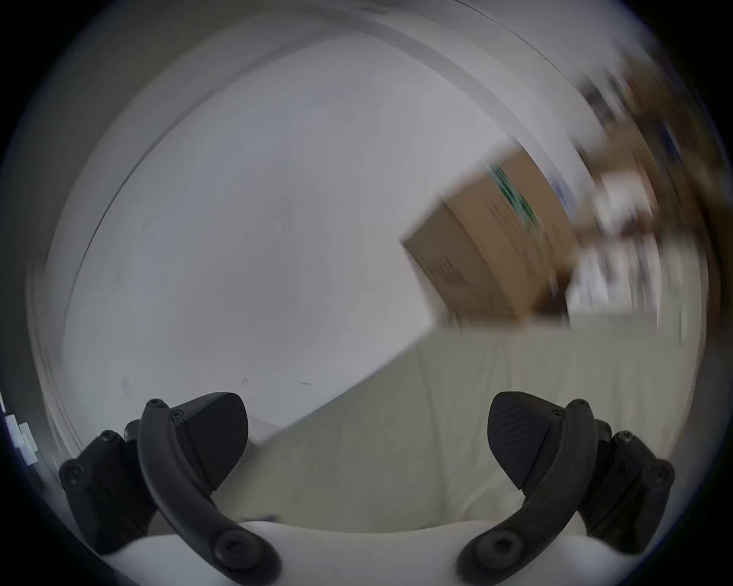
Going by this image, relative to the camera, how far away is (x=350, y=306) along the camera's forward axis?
119.0 cm

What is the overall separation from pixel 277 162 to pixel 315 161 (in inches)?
9.97

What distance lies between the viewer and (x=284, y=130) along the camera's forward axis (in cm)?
115.5

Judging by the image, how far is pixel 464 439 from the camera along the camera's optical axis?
1.349 feet

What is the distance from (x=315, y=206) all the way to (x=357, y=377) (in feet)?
3.342

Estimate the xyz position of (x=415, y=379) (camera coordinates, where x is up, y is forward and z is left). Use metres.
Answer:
(-0.355, 0.839, -0.205)

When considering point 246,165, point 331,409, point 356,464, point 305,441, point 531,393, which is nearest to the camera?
point 531,393

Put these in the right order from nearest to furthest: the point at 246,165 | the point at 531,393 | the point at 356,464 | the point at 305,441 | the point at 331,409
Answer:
the point at 531,393
the point at 356,464
the point at 305,441
the point at 331,409
the point at 246,165

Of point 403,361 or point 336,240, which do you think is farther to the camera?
point 336,240

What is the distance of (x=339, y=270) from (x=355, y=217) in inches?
12.62

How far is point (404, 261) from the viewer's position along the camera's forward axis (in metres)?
1.216

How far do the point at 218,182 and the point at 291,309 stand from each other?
40.60 inches

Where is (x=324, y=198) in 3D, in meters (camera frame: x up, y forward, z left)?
(0.554, 1.182, 0.246)

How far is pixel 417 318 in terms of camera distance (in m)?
1.214

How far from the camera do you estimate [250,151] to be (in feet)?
3.745

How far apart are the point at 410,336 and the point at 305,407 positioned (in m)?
0.760

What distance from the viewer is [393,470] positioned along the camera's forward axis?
438 millimetres

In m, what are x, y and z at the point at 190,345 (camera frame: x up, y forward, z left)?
(-0.347, 1.105, 1.169)

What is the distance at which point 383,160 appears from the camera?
1202 mm

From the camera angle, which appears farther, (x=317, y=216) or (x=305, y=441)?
(x=317, y=216)

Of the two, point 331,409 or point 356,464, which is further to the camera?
point 331,409

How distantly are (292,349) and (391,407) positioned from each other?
2.203ft

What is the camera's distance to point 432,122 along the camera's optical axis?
1.223 meters
